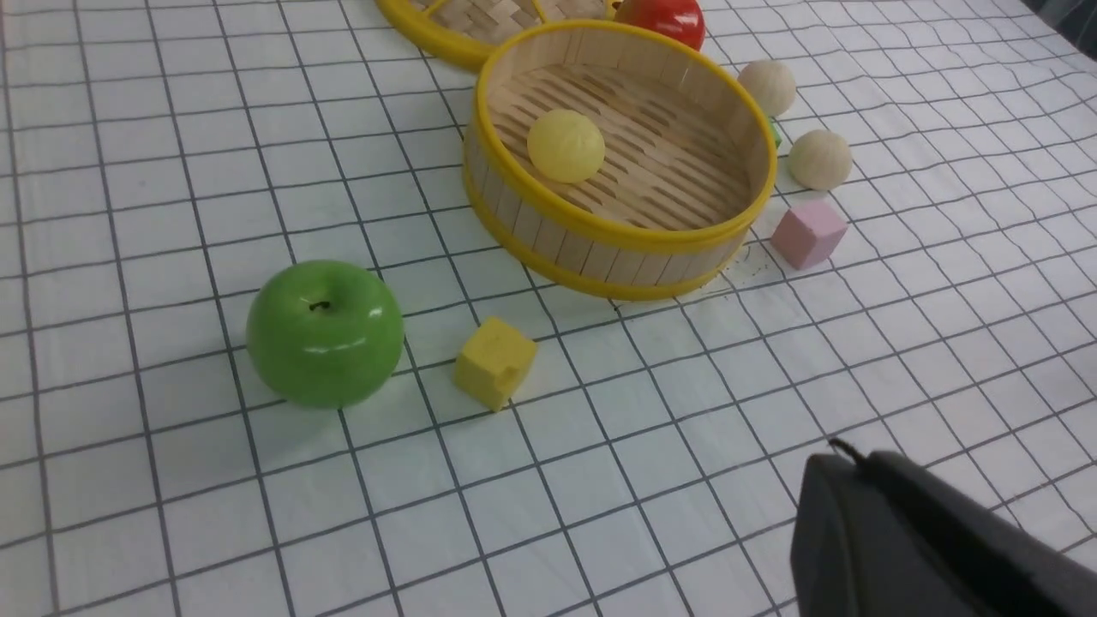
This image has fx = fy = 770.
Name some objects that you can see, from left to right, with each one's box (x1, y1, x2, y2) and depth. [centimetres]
green apple: [246, 261, 405, 409]; 38.9 cm
yellow cube: [453, 317, 537, 411]; 44.0 cm
round wooden basket: [465, 21, 776, 300]; 58.0 cm
pale yellow ball: [527, 110, 605, 183]; 51.4 cm
beige ball: [738, 60, 796, 117]; 65.6 cm
pink cube: [770, 200, 847, 269]; 55.8 cm
beige ball: [788, 129, 853, 191]; 62.0 cm

